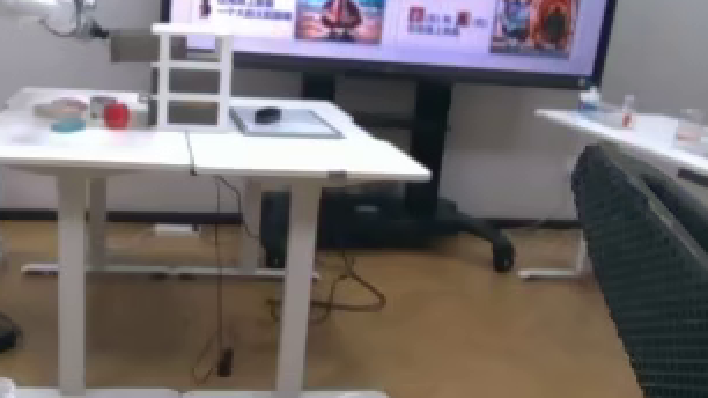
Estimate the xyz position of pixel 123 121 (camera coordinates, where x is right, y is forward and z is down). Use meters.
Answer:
(-0.656, 2.072, -0.222)

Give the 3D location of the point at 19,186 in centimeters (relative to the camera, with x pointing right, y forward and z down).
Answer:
(-158.1, 336.2, -6.1)

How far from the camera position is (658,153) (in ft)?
8.186

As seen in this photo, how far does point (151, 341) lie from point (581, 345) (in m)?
1.469

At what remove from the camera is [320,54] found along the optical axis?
10.393ft

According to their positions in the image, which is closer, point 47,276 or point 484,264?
point 47,276

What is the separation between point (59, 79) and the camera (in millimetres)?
3287

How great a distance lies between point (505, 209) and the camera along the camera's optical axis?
3980 mm

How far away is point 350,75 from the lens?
3.246 meters

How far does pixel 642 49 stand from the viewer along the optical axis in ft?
12.224

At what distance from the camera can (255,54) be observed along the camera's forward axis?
3107 millimetres

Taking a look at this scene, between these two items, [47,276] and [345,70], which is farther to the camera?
[345,70]

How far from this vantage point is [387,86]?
3471 mm

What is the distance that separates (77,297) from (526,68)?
2.236 m

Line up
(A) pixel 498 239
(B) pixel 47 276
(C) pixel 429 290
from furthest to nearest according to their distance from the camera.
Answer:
1. (A) pixel 498 239
2. (C) pixel 429 290
3. (B) pixel 47 276

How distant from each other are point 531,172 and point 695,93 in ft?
2.649

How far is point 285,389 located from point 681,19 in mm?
2695

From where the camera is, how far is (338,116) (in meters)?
2.594

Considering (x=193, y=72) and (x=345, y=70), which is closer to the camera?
(x=193, y=72)

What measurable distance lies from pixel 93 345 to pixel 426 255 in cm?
165.2

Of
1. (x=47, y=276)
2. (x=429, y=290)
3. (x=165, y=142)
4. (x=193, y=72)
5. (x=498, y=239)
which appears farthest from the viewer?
(x=498, y=239)

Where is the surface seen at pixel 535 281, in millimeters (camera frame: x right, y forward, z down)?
(736, 3287, 341)

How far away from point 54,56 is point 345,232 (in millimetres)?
1544
